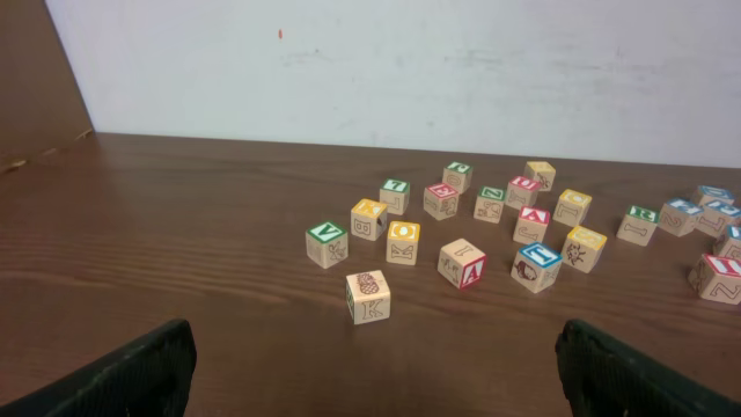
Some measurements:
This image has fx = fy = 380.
Question: For the red-faced cube at 534,219 to end up horizontally centred in the image, which way sideways does it need to move?
Answer: left

Question: From the camera's view, to reach the red-faced cube at 534,219, which way must the yellow-faced cube at 402,242 travel horizontally?
Answer: right

